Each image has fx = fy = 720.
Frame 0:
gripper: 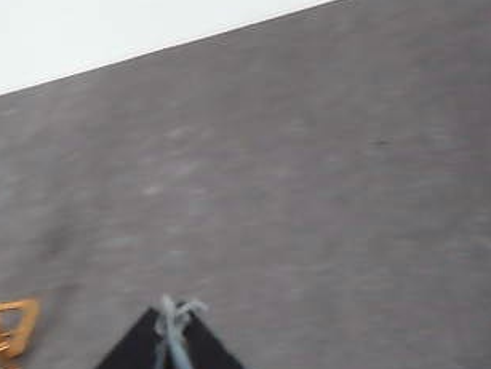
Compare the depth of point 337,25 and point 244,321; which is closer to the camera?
point 244,321

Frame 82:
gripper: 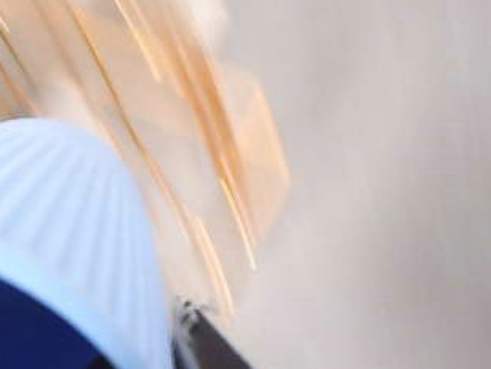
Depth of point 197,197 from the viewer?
0.461 m

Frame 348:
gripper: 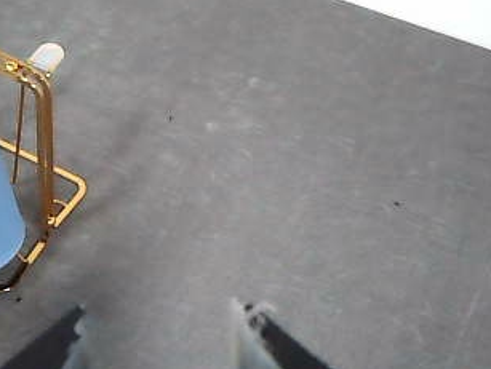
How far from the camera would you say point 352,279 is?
0.603 m

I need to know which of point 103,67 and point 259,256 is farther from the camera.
point 103,67

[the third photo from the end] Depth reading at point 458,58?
0.617 m

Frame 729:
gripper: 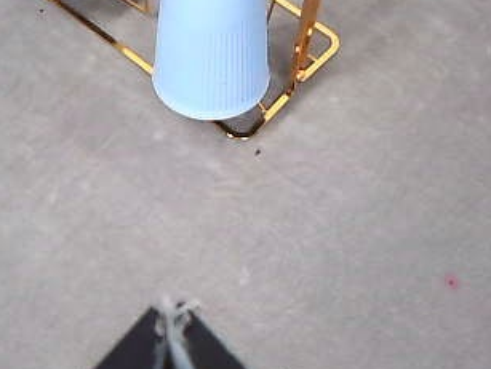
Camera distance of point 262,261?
0.487 m

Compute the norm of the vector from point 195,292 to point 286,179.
0.107 m

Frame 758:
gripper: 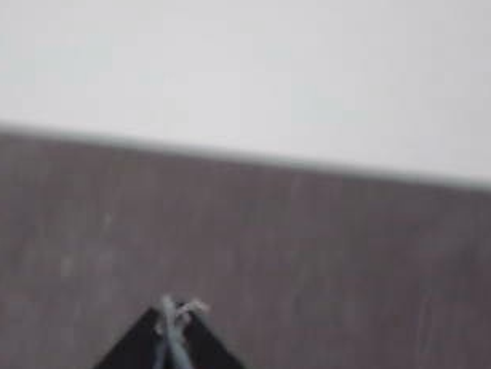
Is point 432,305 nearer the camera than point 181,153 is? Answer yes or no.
yes

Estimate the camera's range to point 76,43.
0.766 m

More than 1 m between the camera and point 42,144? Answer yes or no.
no

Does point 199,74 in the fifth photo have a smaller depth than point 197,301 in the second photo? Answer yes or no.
no

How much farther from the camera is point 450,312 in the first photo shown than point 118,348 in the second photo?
0.315 m

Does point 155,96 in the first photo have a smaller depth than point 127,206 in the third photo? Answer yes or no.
no

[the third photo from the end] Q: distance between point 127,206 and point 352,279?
0.195 m

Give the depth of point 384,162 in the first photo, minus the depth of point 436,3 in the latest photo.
-0.213 m

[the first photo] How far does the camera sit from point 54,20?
0.776 m

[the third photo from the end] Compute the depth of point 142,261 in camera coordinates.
0.567 m

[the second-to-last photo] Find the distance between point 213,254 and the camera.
0.486 m

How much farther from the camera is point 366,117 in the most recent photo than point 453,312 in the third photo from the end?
0.195 m

